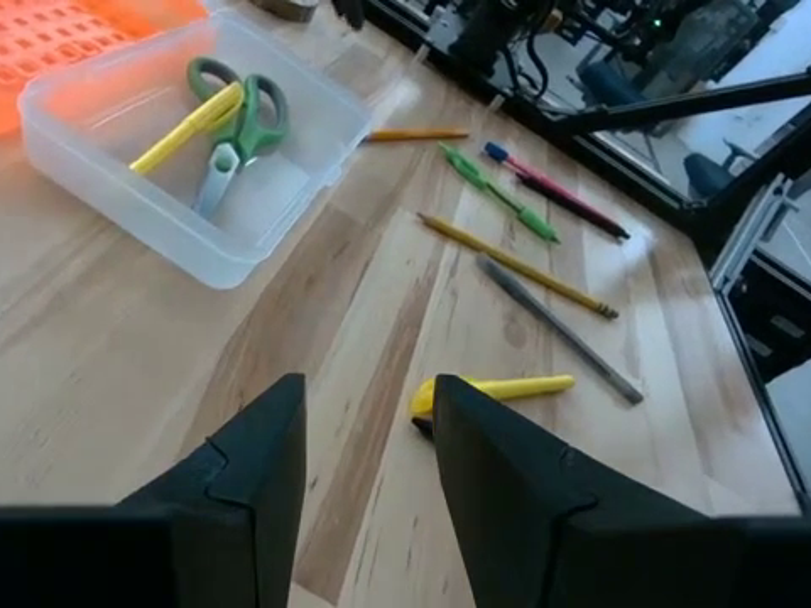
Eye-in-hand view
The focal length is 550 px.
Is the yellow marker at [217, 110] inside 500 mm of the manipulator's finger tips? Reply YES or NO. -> YES.
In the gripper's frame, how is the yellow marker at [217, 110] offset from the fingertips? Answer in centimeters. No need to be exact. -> The gripper should go 8 cm left, 6 cm up and 26 cm forward.
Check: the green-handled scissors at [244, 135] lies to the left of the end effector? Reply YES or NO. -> YES.
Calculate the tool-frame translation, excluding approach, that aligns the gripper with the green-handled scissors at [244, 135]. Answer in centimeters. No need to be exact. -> You'd move 6 cm left and 4 cm up.
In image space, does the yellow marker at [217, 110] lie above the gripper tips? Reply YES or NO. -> YES.
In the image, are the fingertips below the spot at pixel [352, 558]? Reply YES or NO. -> NO.
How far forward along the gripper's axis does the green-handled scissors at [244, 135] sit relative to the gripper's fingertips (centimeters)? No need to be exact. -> 27 cm from the fingertips.
